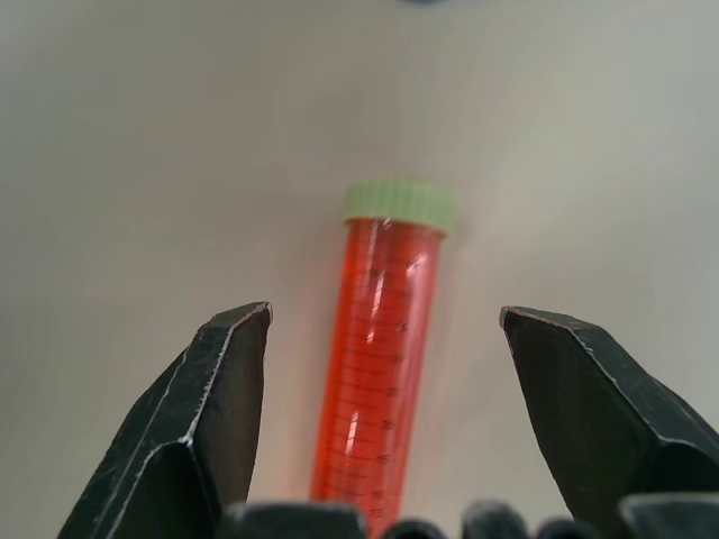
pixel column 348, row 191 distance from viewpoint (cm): 15.1
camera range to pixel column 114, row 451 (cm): 5.8
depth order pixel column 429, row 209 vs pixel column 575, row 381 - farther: pixel column 429, row 209
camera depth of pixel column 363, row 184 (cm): 14.4
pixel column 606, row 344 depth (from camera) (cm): 7.2
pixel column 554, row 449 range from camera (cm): 7.9
